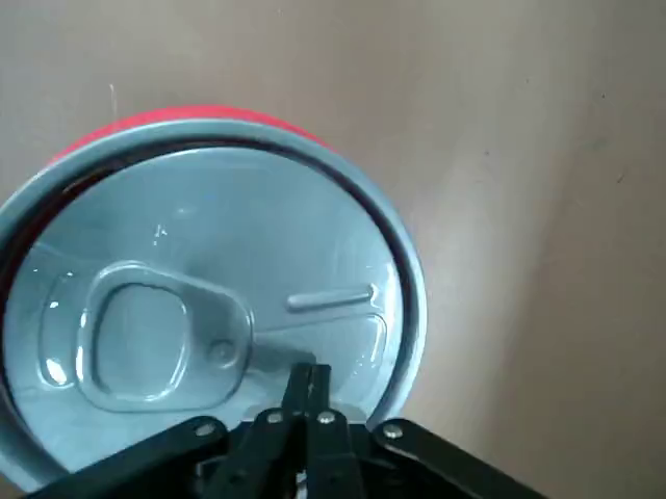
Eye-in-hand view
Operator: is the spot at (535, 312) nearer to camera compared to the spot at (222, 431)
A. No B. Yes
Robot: A.
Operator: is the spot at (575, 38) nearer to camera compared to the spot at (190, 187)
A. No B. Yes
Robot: A.
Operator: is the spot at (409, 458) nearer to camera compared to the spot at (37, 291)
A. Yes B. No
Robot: A.
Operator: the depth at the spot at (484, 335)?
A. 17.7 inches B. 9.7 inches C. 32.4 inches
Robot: A.
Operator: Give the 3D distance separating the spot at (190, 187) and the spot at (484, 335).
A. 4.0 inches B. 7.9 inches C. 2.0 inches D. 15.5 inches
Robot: D.
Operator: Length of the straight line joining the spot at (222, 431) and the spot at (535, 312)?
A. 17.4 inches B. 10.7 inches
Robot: A.
